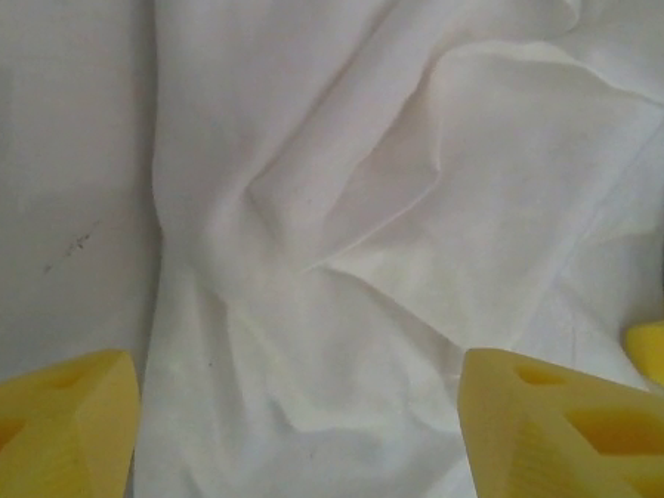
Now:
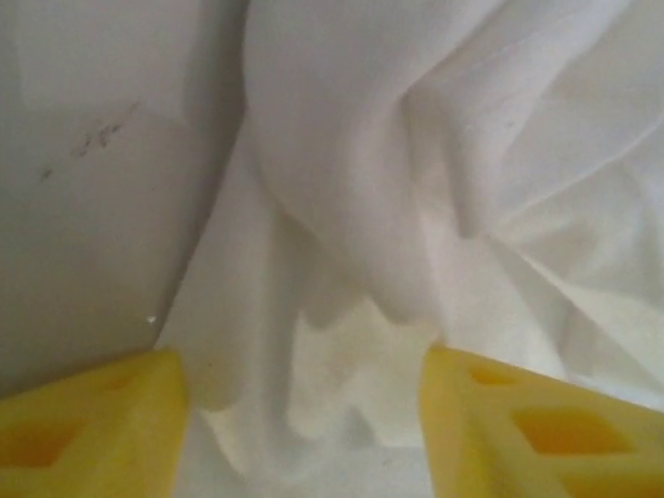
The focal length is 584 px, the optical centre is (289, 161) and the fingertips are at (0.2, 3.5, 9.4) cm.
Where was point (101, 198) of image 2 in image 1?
[83, 280]
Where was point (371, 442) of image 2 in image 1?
[292, 430]
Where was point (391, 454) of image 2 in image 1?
[310, 441]
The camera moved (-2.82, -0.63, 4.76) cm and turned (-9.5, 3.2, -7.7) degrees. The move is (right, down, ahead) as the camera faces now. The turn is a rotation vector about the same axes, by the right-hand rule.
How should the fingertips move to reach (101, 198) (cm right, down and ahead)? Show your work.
In image 1: (83, 280)
Lens distortion: small
Corrected for the turn = (83, 280) rotated by (9.5, -3.2, 7.7) degrees = (41, 153)
Disparity in x = 41 - 101 = -60 px
Pixels from centre = 41 - 289 = -248 px
Depth = (focal length * move right - pixels from centre * move ahead) / disparity = (584 * (-2.82) - (-248) * 4.76) / (-60) = (-1646.88 - (-1180.48)) / (-60) = -466.4 / (-60) = 7.8 cm
Right of the camera = (x - centre x) * depth / focal length = (101 - 289) * 7.8 / 584 = -2.5 cm
Down from the camera = (y - centre y) * depth / focal length = (198 - 161) * 7.8 / 584 = 0.5 cm
Offset = (right, down, depth) - fingertips = (-2.5, 0.5, 7.8) - (0.2, 3.5, 9.4) = (-2.7, -3.0, -1.6) cm
Would closing now pinch that exact spot? no
